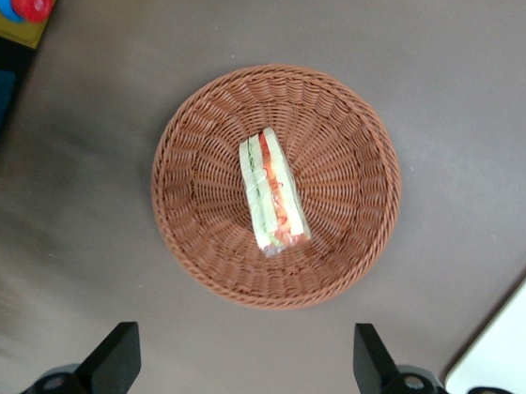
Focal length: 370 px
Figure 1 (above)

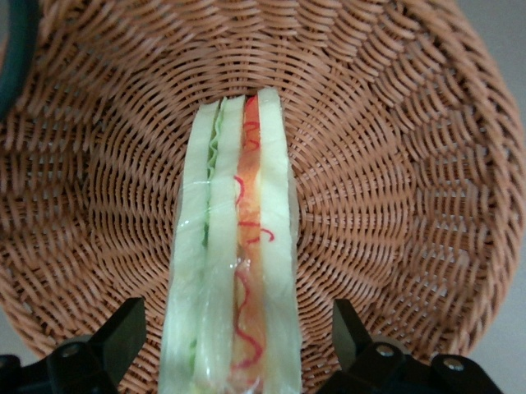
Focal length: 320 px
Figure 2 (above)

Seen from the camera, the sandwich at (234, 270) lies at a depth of 0.121 m.
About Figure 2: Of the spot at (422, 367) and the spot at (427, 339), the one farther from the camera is the spot at (427, 339).
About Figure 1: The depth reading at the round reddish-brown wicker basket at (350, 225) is 0.469 m.
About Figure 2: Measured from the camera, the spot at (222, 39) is 0.181 m away.
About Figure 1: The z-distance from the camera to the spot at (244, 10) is 0.446 m.
